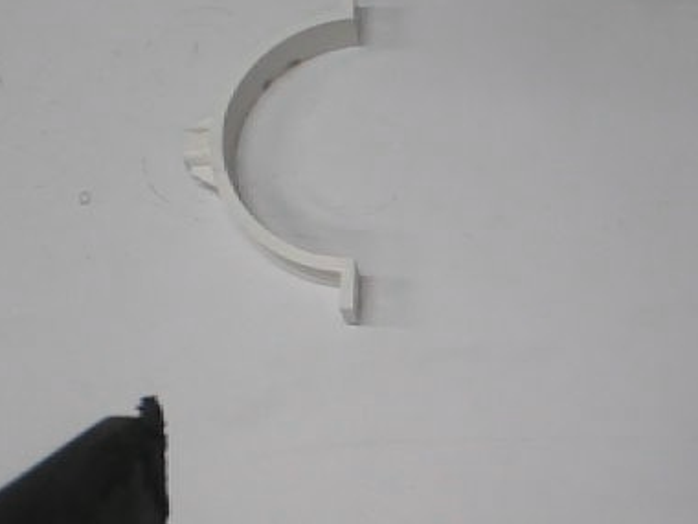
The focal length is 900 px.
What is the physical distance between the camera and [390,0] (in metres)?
0.423

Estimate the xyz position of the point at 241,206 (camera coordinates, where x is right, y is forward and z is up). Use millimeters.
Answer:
(-44, 374, 23)

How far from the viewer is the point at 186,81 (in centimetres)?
41.8

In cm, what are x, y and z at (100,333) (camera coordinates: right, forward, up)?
(-10.0, 37.6, -2.9)

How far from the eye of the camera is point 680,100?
38.4 cm

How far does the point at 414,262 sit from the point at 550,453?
3.72 inches

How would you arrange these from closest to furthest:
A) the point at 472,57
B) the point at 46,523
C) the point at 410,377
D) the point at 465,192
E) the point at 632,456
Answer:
the point at 46,523 → the point at 632,456 → the point at 410,377 → the point at 465,192 → the point at 472,57

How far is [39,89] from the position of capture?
425 millimetres

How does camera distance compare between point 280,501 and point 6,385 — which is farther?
point 6,385

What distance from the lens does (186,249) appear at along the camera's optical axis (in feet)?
1.268

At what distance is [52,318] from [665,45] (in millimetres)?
289

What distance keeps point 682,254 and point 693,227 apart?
0.013 metres

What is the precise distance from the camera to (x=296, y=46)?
0.406 meters

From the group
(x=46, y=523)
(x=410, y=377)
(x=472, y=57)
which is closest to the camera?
(x=46, y=523)

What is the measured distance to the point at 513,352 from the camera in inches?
13.85

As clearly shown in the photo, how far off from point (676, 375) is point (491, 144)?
12.5 cm

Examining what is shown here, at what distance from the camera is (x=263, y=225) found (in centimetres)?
37.5

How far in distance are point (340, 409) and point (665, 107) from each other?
0.628ft

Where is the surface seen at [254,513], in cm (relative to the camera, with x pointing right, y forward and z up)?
(-3.5, 34.1, -9.4)

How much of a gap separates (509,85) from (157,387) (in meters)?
0.197

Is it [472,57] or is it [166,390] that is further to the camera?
[472,57]

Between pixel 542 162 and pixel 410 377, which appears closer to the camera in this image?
pixel 410 377

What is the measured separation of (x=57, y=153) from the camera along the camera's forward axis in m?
0.411
